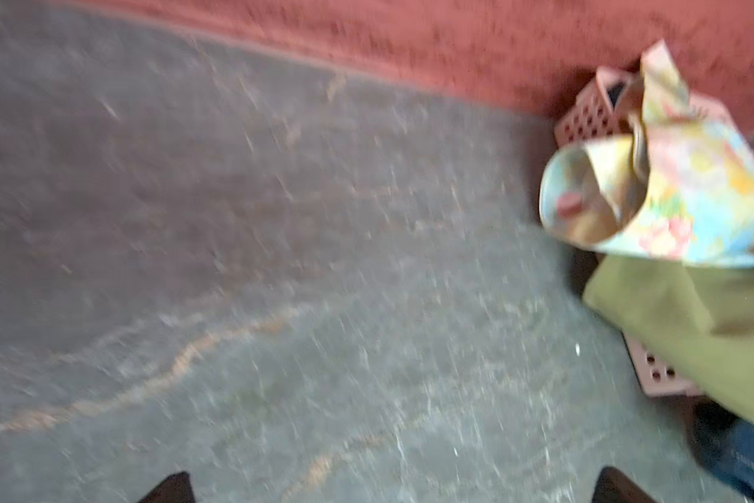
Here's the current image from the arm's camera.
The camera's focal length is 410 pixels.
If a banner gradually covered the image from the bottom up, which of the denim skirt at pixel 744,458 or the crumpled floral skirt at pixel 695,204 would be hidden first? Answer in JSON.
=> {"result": "the denim skirt"}
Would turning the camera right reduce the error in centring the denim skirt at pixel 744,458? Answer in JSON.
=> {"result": "yes"}
